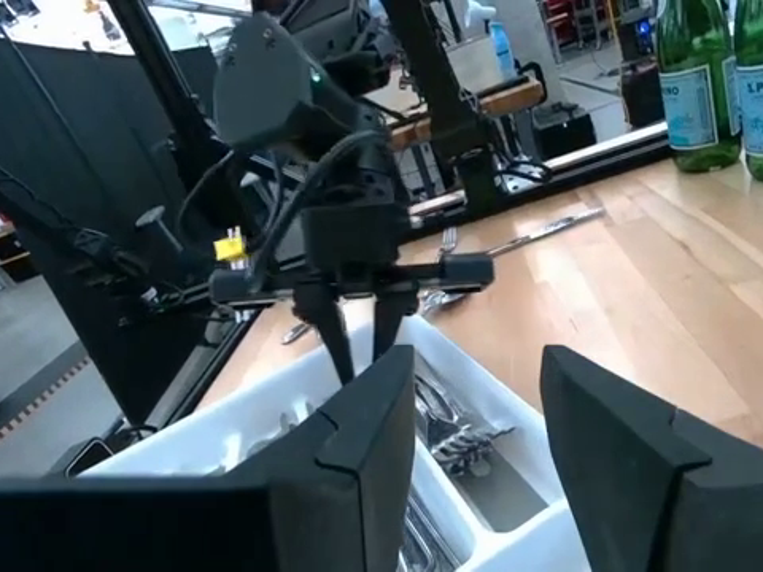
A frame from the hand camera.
Operator: How far off is the white plastic divided tray located at <204, 444> from the hand's fingertips? Reply in plain English.
Robot: 0.390 m, roughly.
